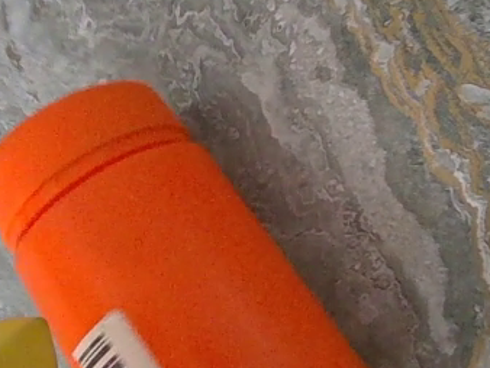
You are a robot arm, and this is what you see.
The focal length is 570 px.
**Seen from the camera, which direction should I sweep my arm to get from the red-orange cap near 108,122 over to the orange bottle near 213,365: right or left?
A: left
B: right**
B

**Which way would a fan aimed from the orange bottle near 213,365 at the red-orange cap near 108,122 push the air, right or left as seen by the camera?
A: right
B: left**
B

